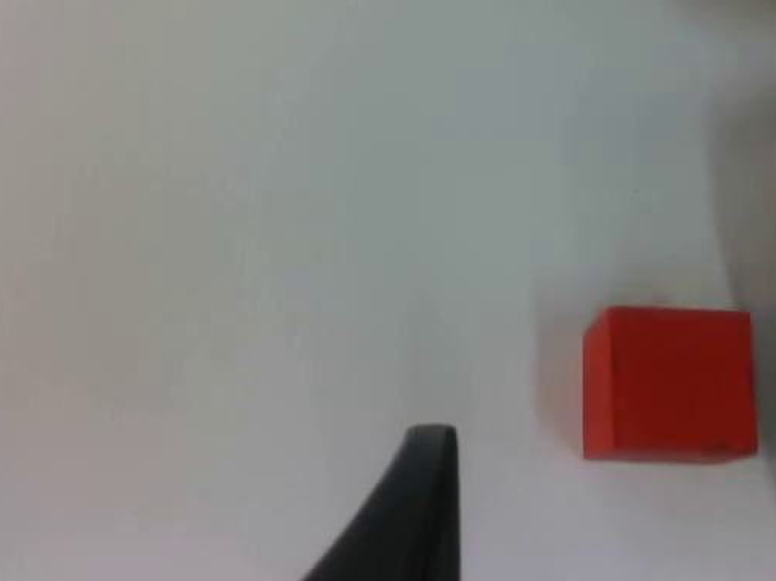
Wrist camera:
Measured across, the red cube near 666,370 comes to 6 centimetres.
